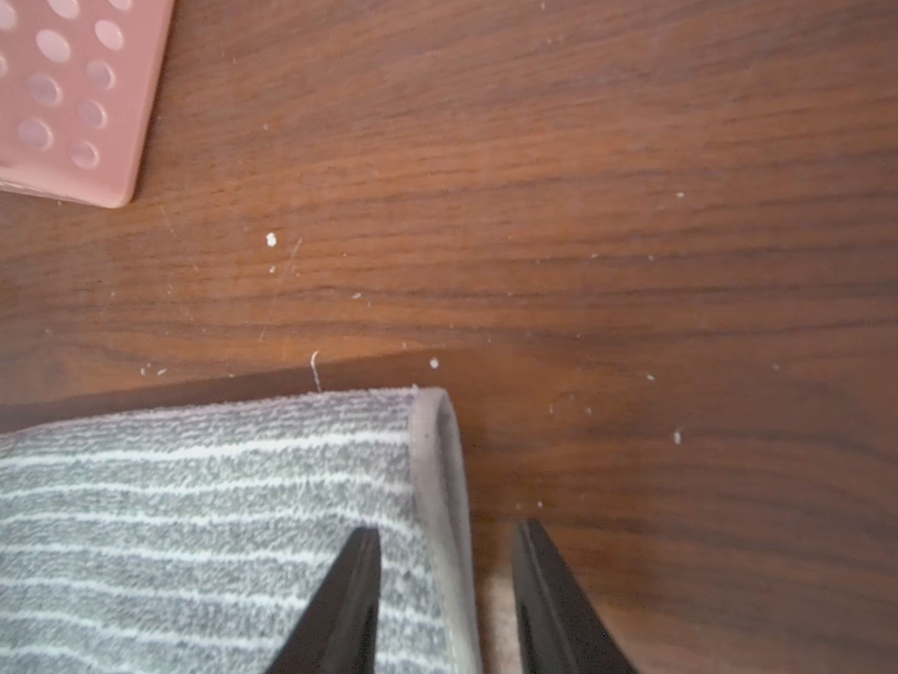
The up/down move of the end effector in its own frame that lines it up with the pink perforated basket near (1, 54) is 10.0 centimetres up.
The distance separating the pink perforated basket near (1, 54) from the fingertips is 19.5 centimetres.
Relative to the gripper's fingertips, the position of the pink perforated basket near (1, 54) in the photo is higher.
